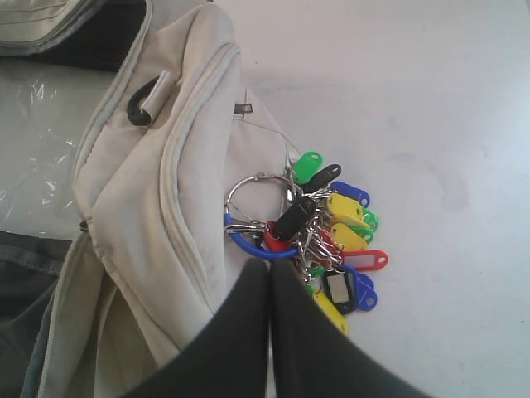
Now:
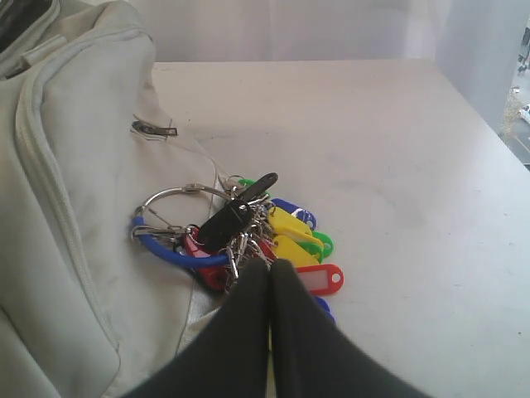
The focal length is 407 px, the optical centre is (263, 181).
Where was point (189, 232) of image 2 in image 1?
[267, 228]
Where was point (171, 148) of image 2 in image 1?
[247, 128]
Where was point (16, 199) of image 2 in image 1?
[171, 270]
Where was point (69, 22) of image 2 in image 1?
[165, 37]
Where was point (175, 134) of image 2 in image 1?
[250, 111]
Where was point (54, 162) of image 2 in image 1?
[192, 241]
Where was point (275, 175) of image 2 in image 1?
[338, 167]
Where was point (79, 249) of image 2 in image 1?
[206, 287]
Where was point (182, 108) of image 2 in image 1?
[248, 43]
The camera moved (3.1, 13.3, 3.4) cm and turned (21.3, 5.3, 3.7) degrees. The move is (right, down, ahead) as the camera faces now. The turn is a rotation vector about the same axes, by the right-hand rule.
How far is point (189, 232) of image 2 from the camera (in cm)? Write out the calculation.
Match in image 1: (267, 228)
Lens distortion: small
With the camera's turn undone = (267, 228) rotated by (-21.3, -5.3, -3.7) degrees = (236, 398)
Shift in y = 398 − 232 = 166 px
Pixels from centre = 398 − 181 = 217 px
Depth = (focal length × move down − pixels from centre × move ahead) / shift = (407 × 13.3 − 217 × 3.4) / 166 = (5413.1 − 737.8) / 166 = 4675.3 / 166 = 28.2 cm
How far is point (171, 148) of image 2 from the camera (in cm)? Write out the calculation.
Match in image 1: (247, 128)
Lens distortion: small
With the camera's turn undone = (247, 128) rotated by (-21.3, -5.3, -3.7) degrees = (209, 284)
Shift in y = 284 − 148 = 136 px
Pixels from centre = 284 − 181 = 103 px
Depth = (focal length × move down − pixels from centre × move ahead) / shift = (407 × 13.3 − 103 × 3.4) / 136 = (5413.1 − 350.2) / 136 = 5062.9 / 136 = 37.2 cm
